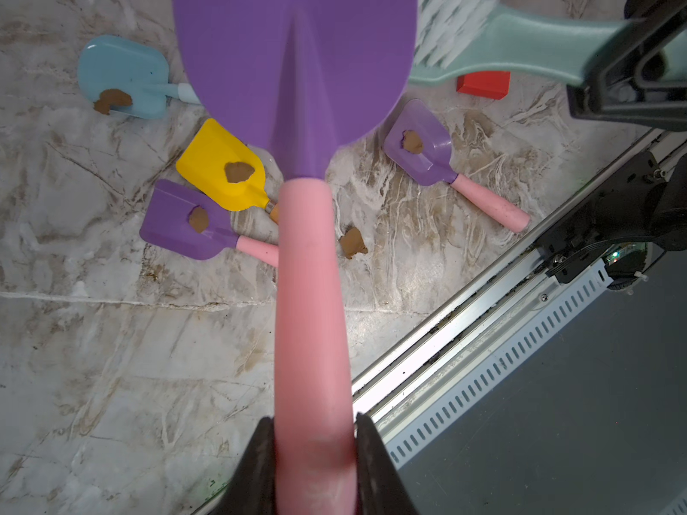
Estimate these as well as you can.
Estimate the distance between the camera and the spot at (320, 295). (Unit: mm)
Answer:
83 mm
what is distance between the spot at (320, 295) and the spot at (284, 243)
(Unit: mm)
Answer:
19 mm
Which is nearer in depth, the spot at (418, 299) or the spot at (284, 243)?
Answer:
The spot at (284, 243)
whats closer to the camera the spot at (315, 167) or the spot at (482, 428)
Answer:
The spot at (315, 167)
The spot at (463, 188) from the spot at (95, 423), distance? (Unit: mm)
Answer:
508 mm
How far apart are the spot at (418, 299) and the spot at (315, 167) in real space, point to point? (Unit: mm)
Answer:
314 mm
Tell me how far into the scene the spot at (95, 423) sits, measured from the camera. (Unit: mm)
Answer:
301 mm
